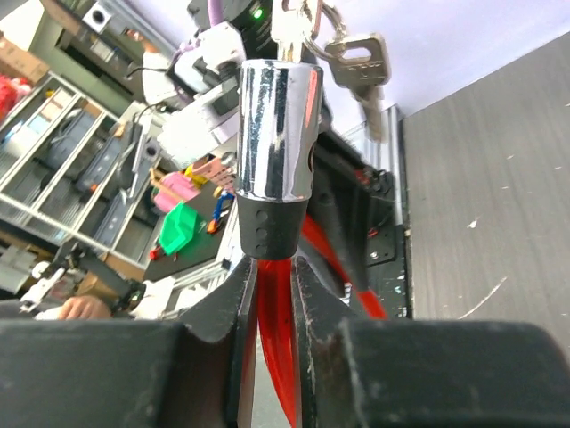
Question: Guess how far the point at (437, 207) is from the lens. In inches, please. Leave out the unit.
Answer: 22.7

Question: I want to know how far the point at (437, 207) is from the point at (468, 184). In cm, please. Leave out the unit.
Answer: 5.8

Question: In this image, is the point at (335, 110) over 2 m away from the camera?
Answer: No.

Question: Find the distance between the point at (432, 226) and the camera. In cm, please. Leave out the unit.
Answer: 56.3

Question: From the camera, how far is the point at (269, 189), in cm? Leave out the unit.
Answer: 10.5

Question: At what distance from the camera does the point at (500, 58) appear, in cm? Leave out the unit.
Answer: 65.9

